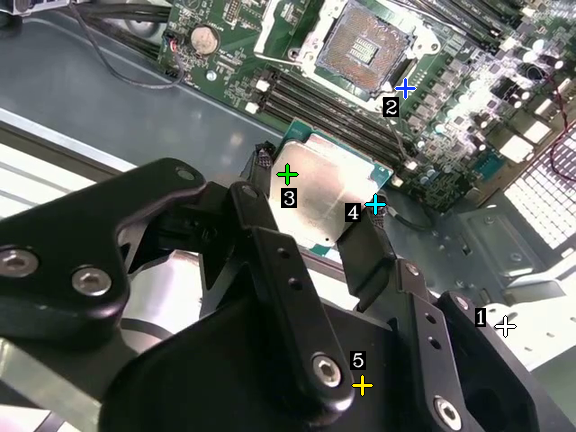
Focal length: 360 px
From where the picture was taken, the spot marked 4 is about 15.8cm away.
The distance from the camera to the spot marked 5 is 7.2cm.
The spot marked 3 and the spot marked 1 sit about 19.6cm from each other.
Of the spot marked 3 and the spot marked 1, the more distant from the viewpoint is the spot marked 1.
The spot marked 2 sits 29.4cm from the camera.
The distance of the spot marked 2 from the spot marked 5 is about 27.4cm.
